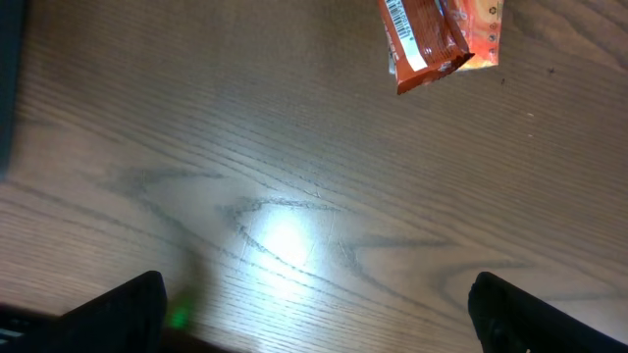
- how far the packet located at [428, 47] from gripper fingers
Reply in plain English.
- roughly 6.5 inches
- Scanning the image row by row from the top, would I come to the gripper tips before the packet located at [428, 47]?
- no
